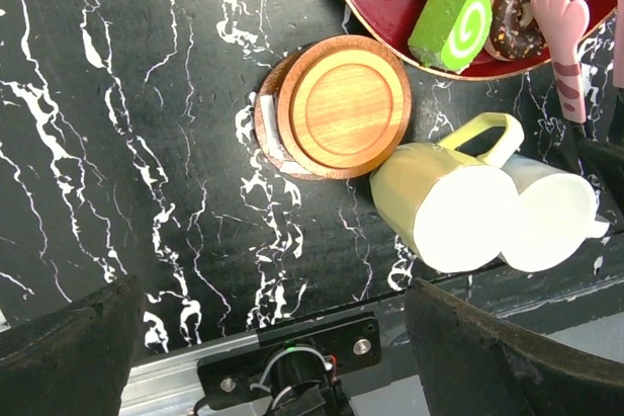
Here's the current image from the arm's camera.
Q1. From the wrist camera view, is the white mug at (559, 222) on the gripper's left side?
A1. No.

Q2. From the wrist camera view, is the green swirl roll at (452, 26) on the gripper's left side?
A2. No.

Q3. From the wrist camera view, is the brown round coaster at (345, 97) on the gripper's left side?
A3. No.

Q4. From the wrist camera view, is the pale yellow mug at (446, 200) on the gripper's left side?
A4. No.

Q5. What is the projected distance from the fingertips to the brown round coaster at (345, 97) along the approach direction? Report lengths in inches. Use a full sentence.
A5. Measured along the approach axis, the fingertips are short of the brown round coaster at (345, 97) by 8.1 inches.

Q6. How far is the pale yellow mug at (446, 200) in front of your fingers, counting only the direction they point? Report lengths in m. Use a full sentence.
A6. Counting only the direction the gripper points, the pale yellow mug at (446, 200) is ahead of the jaw tips by 0.125 metres.

